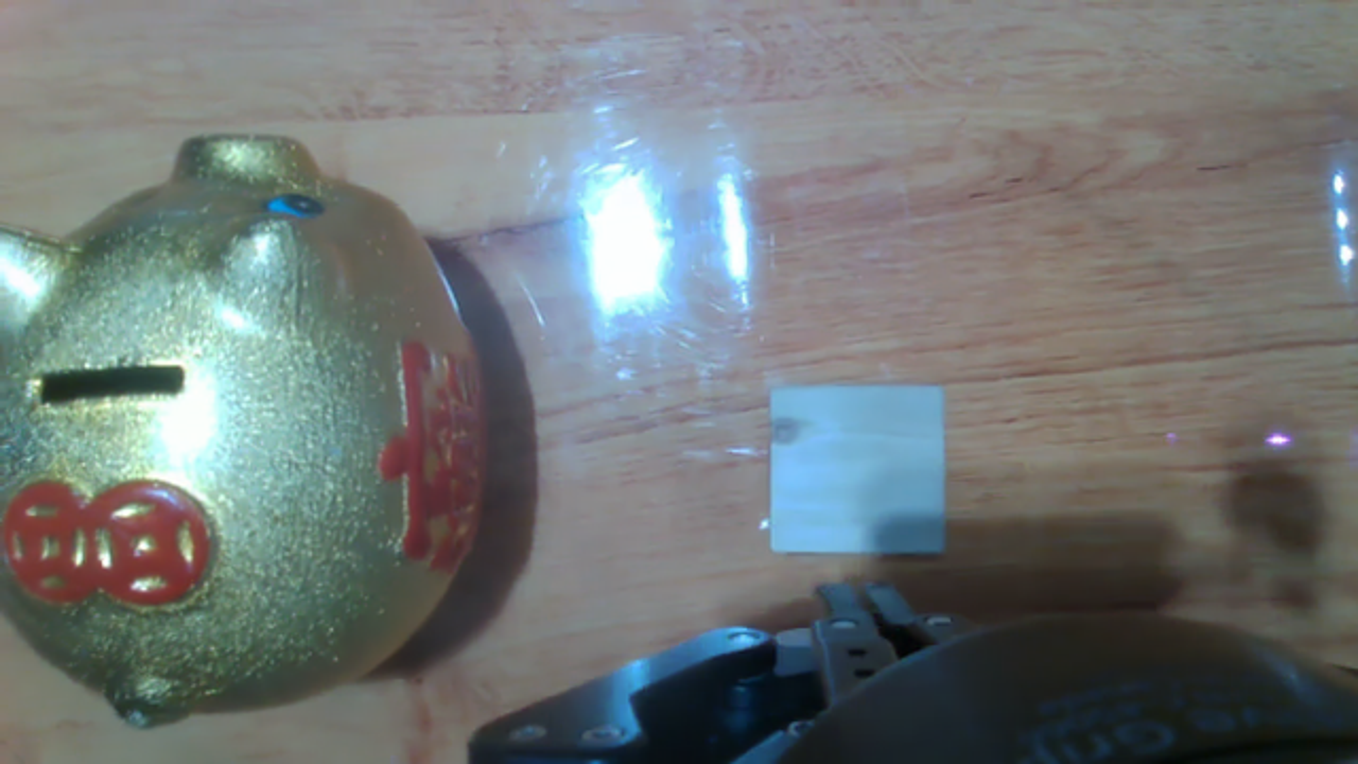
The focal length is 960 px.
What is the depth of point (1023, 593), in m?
0.323
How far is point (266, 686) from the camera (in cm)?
24.6
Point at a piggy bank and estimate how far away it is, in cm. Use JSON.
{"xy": [242, 465], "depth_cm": 22.3}
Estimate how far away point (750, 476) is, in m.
0.329
